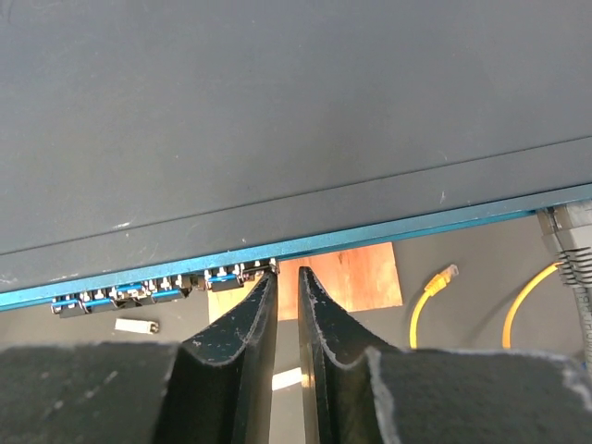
| the spot at pixel (x=242, y=304) z distance from camera | 10 centimeters |
| the spot at pixel (x=563, y=56) vs the spot at pixel (x=131, y=19) farther | the spot at pixel (x=131, y=19) |
| range to the spot at pixel (x=536, y=81) | 13 centimeters |
